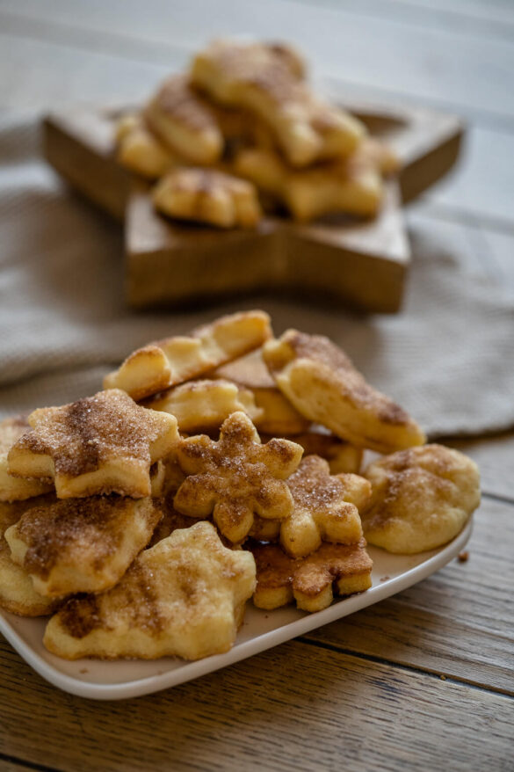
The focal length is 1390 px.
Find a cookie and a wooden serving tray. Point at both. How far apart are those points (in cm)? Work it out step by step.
Cookie: at (162, 603), depth ≈ 49.5 cm
Wooden serving tray: at (275, 242), depth ≈ 71.9 cm
Gap across the image ≈ 15.8 cm
Depth gap = 71.9 - 49.5 = 22.4 cm
Distance = sqrt(gap across the image^2 + depth gap^2) = sqrt(15.8^2 + 22.4^2) = 27.4 cm
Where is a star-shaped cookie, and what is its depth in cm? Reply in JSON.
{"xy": [94, 445], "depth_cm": 50.3}
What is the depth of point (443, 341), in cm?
73.7
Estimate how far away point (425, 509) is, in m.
0.55
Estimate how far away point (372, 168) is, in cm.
73.9
